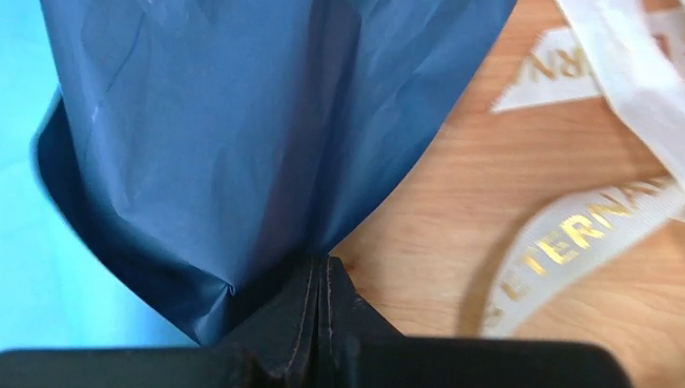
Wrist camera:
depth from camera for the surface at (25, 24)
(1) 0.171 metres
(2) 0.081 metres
(1)
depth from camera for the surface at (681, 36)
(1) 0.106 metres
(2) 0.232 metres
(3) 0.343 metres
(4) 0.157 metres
(4)
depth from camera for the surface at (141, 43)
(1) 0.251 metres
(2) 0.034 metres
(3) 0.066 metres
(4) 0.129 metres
(4)
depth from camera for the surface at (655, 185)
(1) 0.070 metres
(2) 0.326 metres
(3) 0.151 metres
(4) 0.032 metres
(3)
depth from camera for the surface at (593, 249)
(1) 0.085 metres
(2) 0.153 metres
(2)
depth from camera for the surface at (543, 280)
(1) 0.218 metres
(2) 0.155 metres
(2)
